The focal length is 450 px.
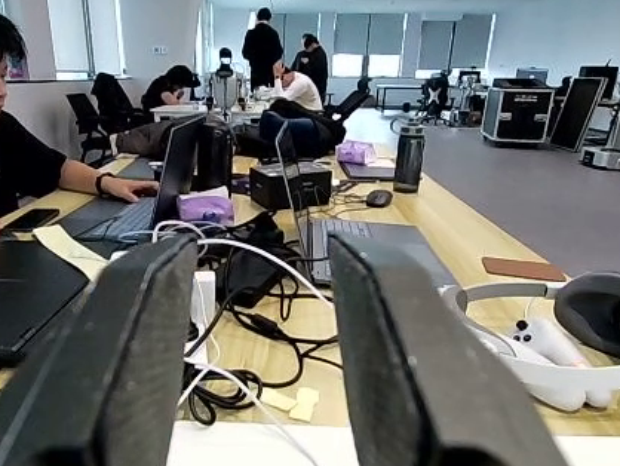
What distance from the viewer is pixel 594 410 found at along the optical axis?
525 mm

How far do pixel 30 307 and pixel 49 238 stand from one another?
10.19 inches

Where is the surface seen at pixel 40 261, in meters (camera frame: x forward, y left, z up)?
(0.718, 0.453, -0.049)

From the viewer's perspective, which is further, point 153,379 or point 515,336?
point 515,336

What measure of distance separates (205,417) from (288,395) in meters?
0.10

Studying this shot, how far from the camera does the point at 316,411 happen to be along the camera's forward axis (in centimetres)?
48.6

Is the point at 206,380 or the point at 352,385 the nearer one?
the point at 352,385

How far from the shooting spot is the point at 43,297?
61.6 cm

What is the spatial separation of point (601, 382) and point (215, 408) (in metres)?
0.39

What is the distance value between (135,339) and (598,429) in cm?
56.7

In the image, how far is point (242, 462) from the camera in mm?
405

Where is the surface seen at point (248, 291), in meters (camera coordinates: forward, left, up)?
(0.679, 0.094, -0.089)

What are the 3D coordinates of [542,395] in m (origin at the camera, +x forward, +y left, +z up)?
(0.521, -0.247, -0.174)

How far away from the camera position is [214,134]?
1083mm

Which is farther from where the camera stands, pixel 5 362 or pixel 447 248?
pixel 447 248

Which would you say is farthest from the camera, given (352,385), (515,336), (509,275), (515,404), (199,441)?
(509,275)

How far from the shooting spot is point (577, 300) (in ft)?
2.08

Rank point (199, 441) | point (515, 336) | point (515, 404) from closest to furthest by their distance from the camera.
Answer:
point (515, 404)
point (199, 441)
point (515, 336)

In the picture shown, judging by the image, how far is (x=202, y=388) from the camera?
0.47 metres

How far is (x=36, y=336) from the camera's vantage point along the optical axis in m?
0.53

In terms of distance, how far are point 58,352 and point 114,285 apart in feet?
0.04

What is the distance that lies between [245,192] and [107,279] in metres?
1.25

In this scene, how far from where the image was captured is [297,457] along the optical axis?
41.5 centimetres
